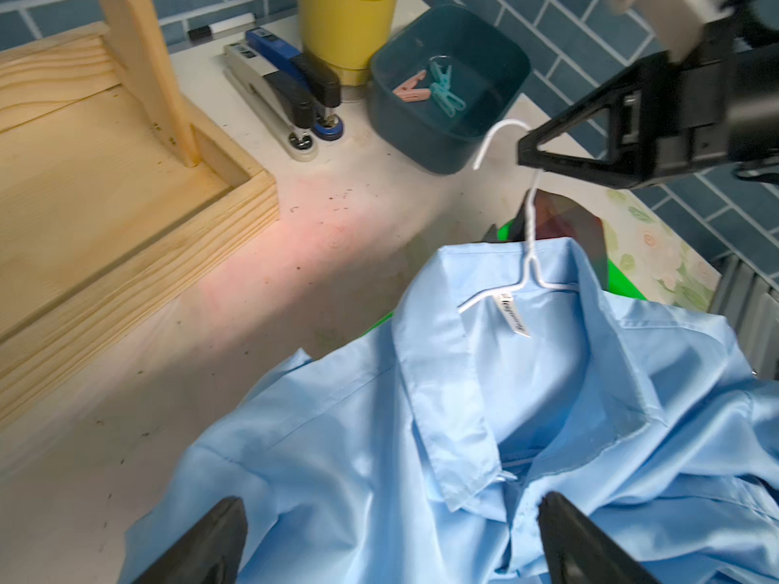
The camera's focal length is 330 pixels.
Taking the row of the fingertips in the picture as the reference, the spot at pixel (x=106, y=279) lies above it.
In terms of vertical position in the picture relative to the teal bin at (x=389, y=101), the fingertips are further down.
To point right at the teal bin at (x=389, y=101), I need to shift 0.0 in left and 4.8 in up.
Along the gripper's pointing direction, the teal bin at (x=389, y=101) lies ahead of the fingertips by 14.6 in.
